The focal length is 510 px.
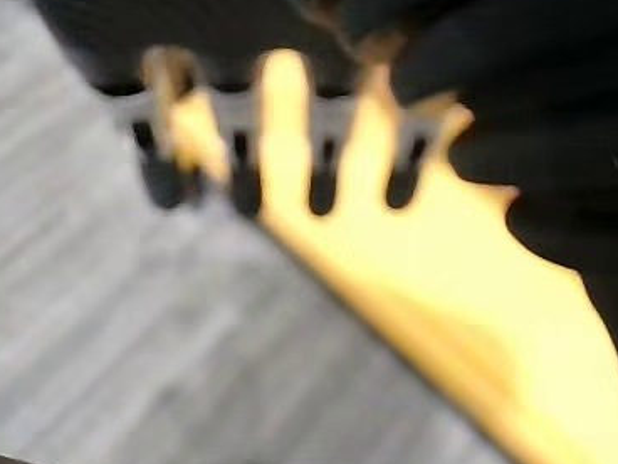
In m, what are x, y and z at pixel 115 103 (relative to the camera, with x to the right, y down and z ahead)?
(-0.041, -0.027, 0.111)

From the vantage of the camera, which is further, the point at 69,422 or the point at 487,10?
the point at 69,422

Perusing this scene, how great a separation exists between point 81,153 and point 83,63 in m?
0.64

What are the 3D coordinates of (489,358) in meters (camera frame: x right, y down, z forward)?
(0.145, 0.103, 0.417)

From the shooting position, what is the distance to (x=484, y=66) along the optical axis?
3.66 inches

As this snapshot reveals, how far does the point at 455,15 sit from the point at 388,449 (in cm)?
56.1

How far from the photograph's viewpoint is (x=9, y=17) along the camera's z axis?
0.75 meters

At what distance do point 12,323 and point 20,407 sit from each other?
99 millimetres

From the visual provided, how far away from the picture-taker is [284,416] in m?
0.56

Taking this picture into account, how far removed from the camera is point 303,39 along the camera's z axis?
9.7cm

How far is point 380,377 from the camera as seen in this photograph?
60.5 cm

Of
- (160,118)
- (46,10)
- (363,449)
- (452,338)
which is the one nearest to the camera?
(46,10)

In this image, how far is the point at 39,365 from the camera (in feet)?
1.78

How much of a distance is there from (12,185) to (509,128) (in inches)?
26.43

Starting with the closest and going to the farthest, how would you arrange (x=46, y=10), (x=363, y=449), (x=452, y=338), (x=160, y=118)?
(x=46, y=10) < (x=160, y=118) < (x=452, y=338) < (x=363, y=449)

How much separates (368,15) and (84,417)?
0.56 metres

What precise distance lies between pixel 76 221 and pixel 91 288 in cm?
9.3

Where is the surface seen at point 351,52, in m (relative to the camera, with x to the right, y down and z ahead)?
(0.008, -0.033, 0.105)

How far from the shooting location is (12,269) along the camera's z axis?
0.59 meters

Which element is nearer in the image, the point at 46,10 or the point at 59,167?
the point at 46,10

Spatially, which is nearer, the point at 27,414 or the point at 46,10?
the point at 46,10

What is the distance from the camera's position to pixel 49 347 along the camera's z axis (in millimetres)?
553

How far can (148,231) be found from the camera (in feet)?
2.09
